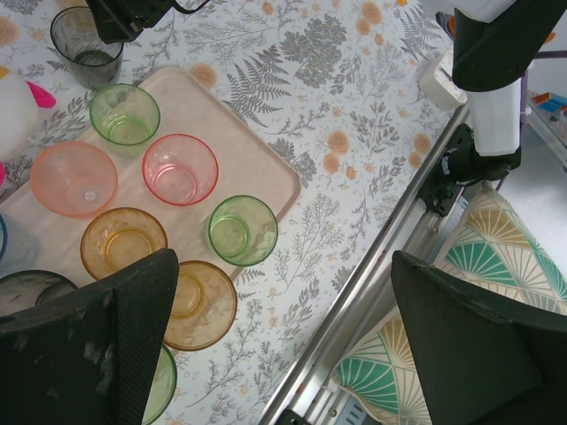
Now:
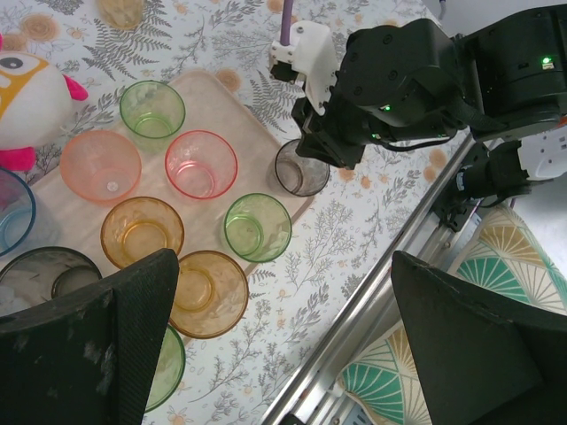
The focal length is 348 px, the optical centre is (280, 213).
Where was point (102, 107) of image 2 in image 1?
[72, 113]
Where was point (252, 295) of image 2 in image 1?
[242, 296]
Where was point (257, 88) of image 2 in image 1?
[234, 83]
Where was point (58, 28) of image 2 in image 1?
[16, 30]
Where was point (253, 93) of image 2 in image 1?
[231, 88]
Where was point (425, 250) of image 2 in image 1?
[413, 237]
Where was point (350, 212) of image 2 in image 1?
[337, 205]
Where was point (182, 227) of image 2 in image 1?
[164, 236]
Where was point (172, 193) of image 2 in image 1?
[153, 198]
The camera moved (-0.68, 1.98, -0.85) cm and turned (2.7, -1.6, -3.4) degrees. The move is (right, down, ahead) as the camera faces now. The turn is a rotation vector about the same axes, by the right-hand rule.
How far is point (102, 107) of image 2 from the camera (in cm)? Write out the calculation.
Match in image 1: (72, 113)
Lens distortion: small
Corrected for the turn = (72, 113) rotated by (-2.7, 1.6, 3.4) degrees = (93, 120)
Shift in y = 120 - 107 = 13 px
Pixels from centre = 120 - 213 = -93 px
Depth = (focal length * move down - pixels from centre * move ahead) / shift = (348 * 1.98 - (-93) * (-0.85)) / 13 = (689.04 - 79.05) / 13 = 609.99 / 13 = 46.9 cm
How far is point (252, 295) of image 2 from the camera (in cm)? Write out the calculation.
Match in image 1: (242, 296)
Lens distortion: small
Corrected for the turn = (242, 296) rotated by (-2.7, 1.6, 3.4) degrees = (246, 311)
Shift in y = 311 - 295 = 16 px
Pixels from centre = 311 - 213 = 98 px
Depth = (focal length * move down - pixels from centre * move ahead) / shift = (348 * 1.98 - 98 * (-0.85)) / 16 = (689.04 - (-83.3)) / 16 = 772.34 / 16 = 48.3 cm
